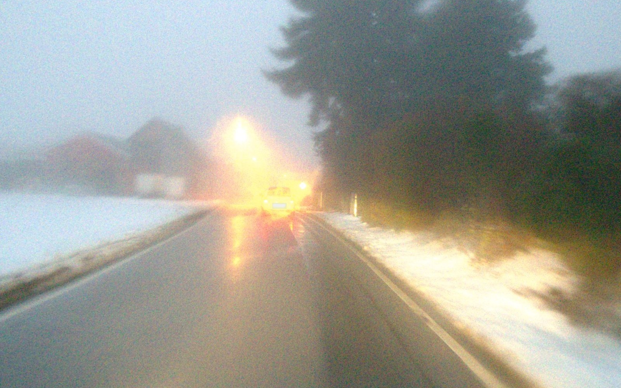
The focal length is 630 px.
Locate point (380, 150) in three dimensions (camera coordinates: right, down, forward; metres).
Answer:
(2.05, -1.23, 18.45)

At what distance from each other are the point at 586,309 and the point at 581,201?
4.15 feet

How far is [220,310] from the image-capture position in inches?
306

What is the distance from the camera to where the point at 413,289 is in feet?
30.9

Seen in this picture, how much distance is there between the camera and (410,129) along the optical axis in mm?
14004

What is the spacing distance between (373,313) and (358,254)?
6436 mm

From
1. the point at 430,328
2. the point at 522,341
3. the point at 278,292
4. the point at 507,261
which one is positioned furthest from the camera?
the point at 507,261

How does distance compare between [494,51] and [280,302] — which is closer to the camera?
[280,302]

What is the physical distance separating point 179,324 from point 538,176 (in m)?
4.79

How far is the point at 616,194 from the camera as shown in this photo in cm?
765

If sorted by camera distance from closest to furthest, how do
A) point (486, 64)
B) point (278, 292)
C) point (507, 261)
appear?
point (278, 292) → point (507, 261) → point (486, 64)

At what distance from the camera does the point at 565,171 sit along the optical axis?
7.81 meters

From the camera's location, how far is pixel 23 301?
27.4ft

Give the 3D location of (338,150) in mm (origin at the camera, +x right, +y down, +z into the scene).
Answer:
(1412, -2071, 31456)

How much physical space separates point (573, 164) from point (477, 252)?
3651 millimetres

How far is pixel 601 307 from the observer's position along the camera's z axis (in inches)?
301

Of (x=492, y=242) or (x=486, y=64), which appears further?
(x=486, y=64)

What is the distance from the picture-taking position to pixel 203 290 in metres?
9.03

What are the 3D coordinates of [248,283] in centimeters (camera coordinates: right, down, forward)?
(-94, 130, 960)

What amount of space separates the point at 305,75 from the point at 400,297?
28.1 metres

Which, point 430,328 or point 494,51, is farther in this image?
point 494,51

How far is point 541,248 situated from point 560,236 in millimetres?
2302

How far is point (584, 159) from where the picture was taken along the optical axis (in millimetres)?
7884
